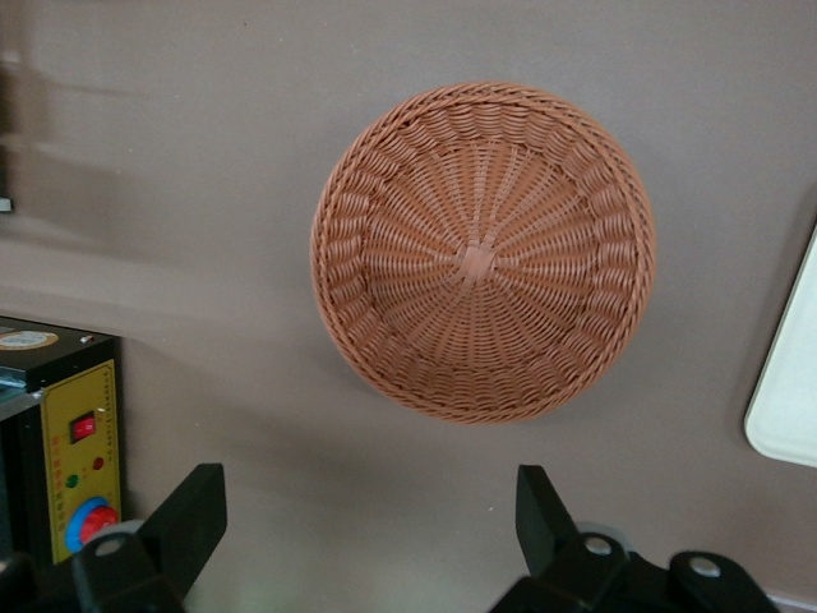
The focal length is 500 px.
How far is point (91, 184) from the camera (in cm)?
52.9
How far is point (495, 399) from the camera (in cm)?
46.4
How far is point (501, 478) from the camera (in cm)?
52.9
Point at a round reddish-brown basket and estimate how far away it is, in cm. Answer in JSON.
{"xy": [483, 235], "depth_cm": 46.5}
